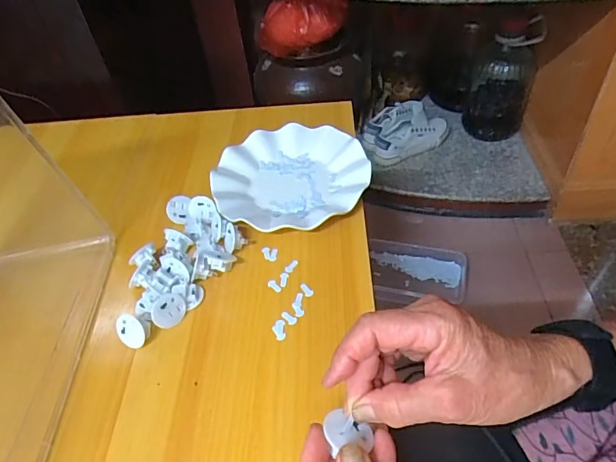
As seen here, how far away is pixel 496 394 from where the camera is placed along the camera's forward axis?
25.9 cm

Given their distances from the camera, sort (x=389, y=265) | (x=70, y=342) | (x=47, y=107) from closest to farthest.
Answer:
1. (x=70, y=342)
2. (x=47, y=107)
3. (x=389, y=265)

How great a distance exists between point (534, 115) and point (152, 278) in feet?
3.816

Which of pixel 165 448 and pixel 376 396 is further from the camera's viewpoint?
pixel 165 448

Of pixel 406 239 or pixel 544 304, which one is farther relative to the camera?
pixel 406 239

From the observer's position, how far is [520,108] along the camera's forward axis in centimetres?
121.3

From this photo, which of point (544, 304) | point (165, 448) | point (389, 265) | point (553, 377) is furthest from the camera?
point (389, 265)

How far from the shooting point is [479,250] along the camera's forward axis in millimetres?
1110

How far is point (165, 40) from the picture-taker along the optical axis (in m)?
1.126

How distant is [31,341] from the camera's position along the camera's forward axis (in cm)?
43.8

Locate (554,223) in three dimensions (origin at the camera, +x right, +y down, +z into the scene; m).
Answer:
(0.622, -0.019, 1.153)

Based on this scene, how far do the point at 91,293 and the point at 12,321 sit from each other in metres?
0.078

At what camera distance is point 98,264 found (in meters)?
0.495

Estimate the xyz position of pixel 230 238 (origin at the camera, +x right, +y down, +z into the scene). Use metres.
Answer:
(-0.082, 0.008, 0.484)

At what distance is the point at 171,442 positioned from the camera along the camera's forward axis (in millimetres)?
358

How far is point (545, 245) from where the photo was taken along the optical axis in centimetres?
112.3

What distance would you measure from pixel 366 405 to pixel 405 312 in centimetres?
6.4

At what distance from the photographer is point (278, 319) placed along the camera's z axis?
429 mm

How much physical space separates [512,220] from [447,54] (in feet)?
1.688

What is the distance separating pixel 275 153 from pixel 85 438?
38.0 cm

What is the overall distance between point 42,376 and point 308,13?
968 mm

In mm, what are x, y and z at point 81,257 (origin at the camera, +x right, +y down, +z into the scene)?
(-247, 29, 499)

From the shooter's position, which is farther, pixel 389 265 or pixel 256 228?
pixel 389 265
